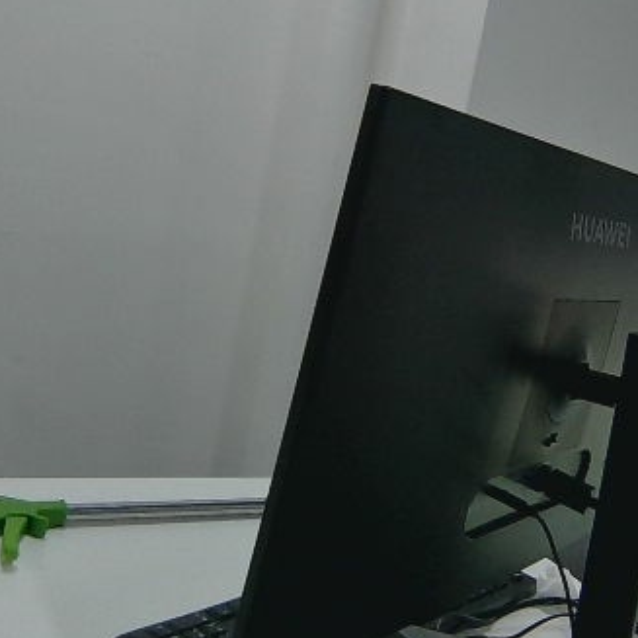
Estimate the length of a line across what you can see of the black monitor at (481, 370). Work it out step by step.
Actual span: about 31.5 cm
Edge pixels: (418, 624), (539, 143)
Apparent span = sqrt((539 - 418)^2 + (624 - 143)^2) = 496 px
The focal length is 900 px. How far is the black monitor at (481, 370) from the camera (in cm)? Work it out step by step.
Distance from the camera = focal length * actual span / apparent span = 900 * 31.5 / 496 = 57.2 cm
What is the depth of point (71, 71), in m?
2.112
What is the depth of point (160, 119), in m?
2.239
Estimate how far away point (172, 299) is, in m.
2.338
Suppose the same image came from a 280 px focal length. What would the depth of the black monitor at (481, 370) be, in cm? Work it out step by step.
Distance from the camera = focal length * actual span / apparent span = 280 * 31.5 / 496 = 17.8 cm
